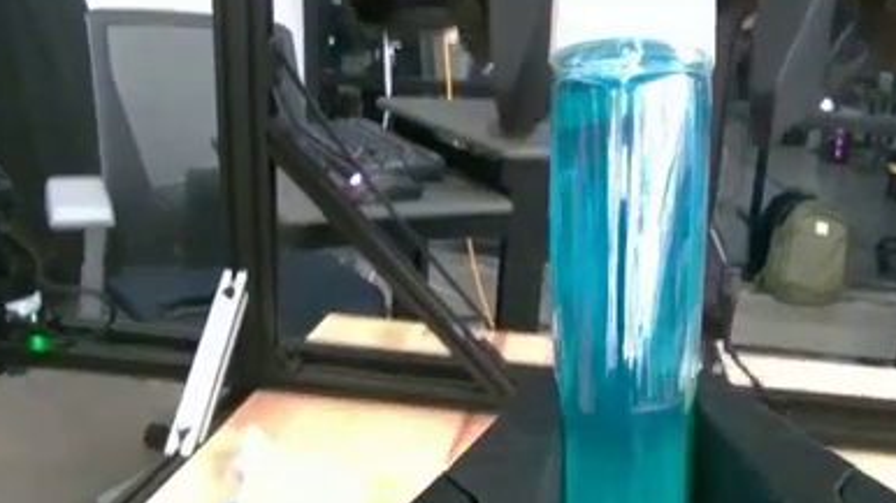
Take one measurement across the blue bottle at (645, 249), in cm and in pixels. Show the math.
Actual size ≈ 2.0 cm
Edge pixels: (550, 247), (703, 251)
Apparent size = √((703 - 550)² + (251 - 247)²) = 153 px
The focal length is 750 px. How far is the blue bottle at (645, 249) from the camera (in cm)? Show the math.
Distance = focal length · actual size / apparent size = 750 · 2.0 / 153 = 9.8 cm
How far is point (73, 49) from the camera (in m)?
2.633
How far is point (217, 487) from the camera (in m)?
0.518
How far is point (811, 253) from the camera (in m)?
3.461
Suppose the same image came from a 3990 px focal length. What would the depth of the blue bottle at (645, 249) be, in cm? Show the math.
Distance = focal length · actual size / apparent size = 3990 · 2.0 / 153 = 52.2 cm
